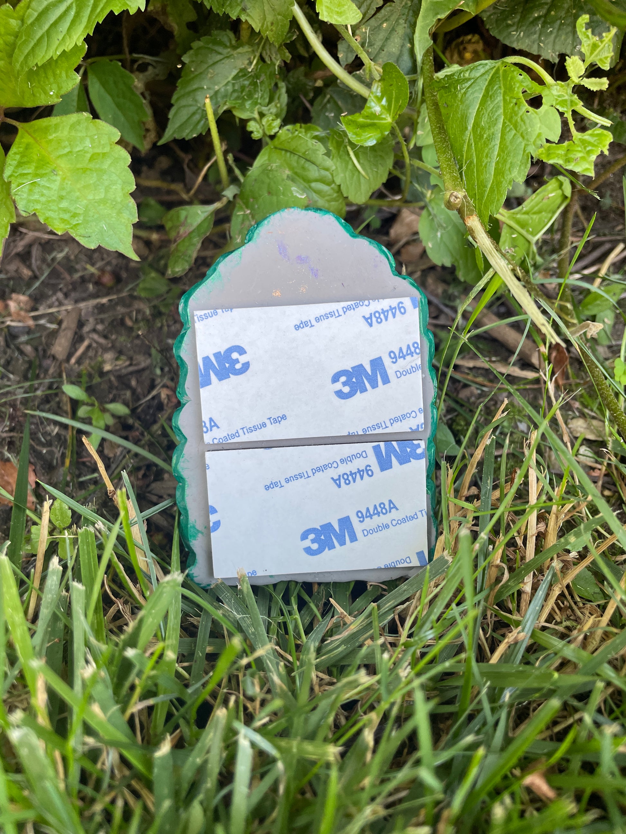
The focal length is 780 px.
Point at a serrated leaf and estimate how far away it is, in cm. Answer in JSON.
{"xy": [490, 128], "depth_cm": 19.7}
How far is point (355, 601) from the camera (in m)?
0.22
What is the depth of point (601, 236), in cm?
28.1
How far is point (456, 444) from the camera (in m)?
0.26
